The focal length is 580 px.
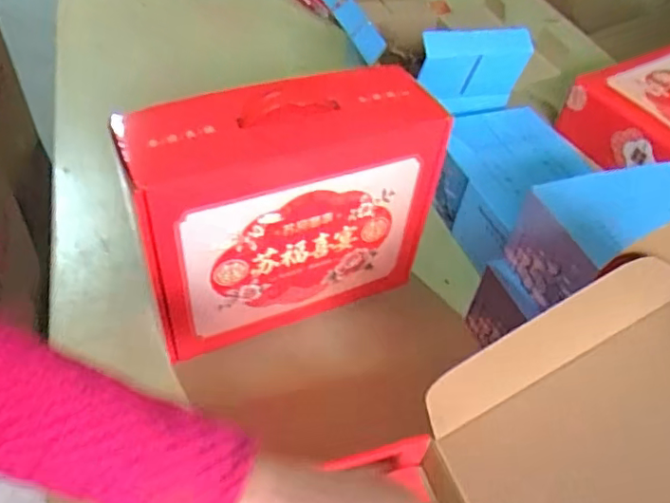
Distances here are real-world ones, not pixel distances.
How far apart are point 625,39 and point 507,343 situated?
1437 mm

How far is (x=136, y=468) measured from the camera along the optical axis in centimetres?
32.5

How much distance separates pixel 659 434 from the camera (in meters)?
0.455

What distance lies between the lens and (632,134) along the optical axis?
0.937 metres

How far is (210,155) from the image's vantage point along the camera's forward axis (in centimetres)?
53.0

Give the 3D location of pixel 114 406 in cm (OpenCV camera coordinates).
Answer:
(-12.7, 8.9, 33.2)

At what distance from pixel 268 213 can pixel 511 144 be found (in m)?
0.443

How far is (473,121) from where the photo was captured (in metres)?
0.898

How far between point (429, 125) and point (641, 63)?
61.3cm

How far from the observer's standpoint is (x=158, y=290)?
0.591m

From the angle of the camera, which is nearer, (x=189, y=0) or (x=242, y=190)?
(x=242, y=190)

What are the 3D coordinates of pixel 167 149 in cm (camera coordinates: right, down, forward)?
(-15.5, -9.4, 53.3)

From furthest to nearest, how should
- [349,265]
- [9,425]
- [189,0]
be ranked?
[189,0] > [349,265] > [9,425]

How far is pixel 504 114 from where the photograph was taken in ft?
3.009

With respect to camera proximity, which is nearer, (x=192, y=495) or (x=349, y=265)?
(x=192, y=495)

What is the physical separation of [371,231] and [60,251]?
0.443 metres

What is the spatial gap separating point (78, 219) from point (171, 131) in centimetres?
35.8

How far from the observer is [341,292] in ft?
2.405

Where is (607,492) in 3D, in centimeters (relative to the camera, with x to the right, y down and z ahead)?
(21.9, 19.3, 46.3)

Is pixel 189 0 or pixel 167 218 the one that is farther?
pixel 189 0

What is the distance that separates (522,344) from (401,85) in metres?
0.324

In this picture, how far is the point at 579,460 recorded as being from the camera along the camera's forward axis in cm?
47.8

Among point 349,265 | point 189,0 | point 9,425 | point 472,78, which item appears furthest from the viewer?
point 189,0
